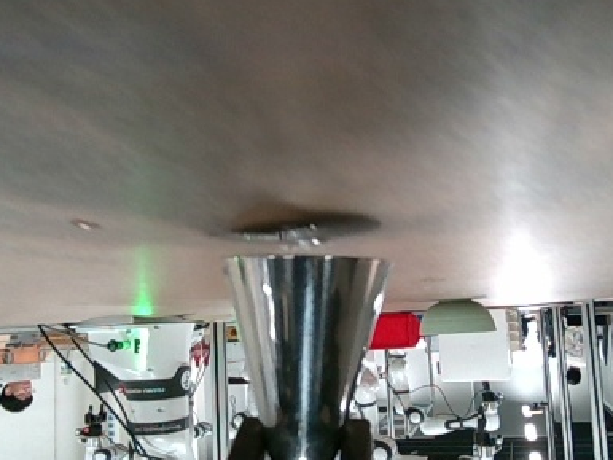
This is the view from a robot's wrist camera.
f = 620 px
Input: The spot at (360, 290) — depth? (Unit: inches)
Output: 5.4
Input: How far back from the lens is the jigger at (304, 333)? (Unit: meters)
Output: 0.134
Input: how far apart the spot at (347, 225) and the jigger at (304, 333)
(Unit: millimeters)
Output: 31
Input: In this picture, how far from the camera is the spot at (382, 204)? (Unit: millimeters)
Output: 128
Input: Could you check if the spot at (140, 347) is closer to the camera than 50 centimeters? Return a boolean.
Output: False
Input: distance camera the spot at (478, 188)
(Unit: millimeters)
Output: 117
